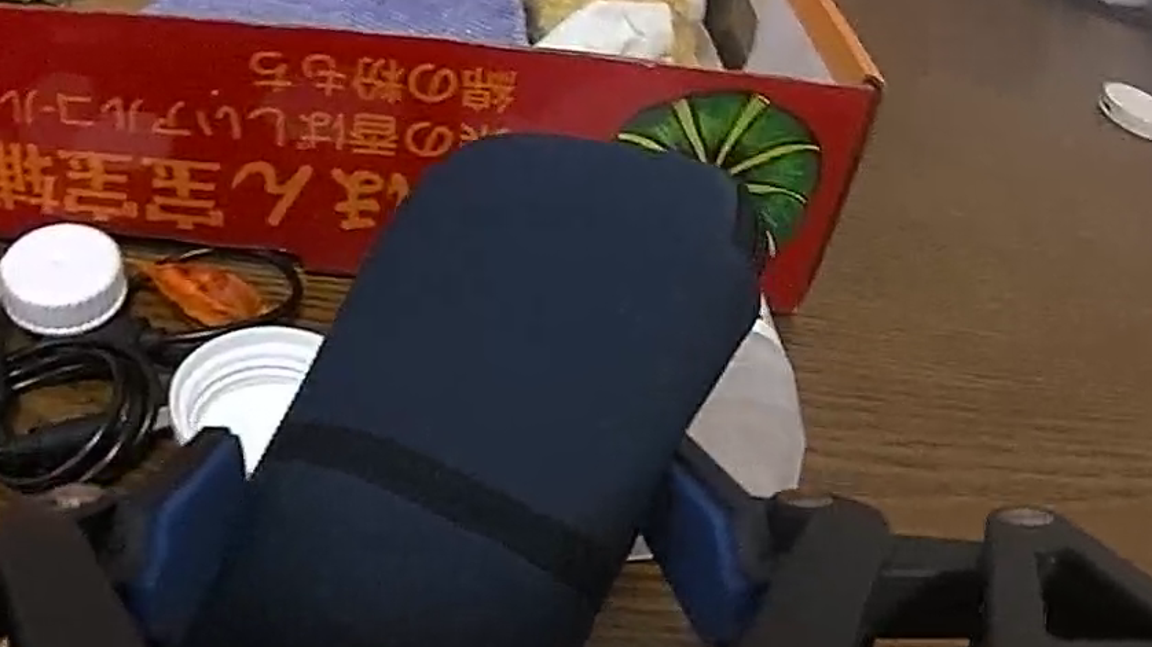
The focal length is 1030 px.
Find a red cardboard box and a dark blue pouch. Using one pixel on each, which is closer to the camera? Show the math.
Red cardboard box: pixel (235, 153), depth: about 24.1 cm
Dark blue pouch: pixel (510, 400), depth: about 13.5 cm
Depths: 13.5 < 24.1
Closer to the camera: dark blue pouch
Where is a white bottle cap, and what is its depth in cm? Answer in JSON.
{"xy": [63, 283], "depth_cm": 22.5}
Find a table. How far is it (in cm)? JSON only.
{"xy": [1060, 386], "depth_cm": 25.3}
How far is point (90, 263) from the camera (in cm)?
23.0
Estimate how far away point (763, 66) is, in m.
0.299
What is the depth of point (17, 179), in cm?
24.8
